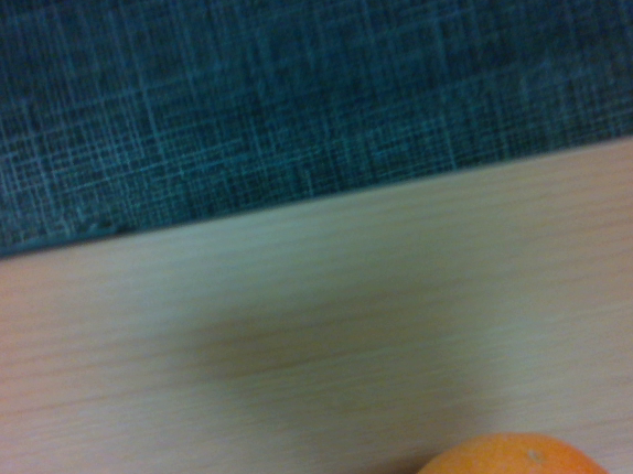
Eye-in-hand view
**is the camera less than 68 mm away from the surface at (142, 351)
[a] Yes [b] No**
b

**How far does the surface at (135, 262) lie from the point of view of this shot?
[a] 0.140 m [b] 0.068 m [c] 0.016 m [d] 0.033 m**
a

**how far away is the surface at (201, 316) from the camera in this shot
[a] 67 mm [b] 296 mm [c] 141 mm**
c

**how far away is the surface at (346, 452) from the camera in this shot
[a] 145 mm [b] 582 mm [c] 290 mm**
a

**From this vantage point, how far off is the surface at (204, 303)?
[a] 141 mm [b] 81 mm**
a

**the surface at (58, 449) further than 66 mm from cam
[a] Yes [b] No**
a

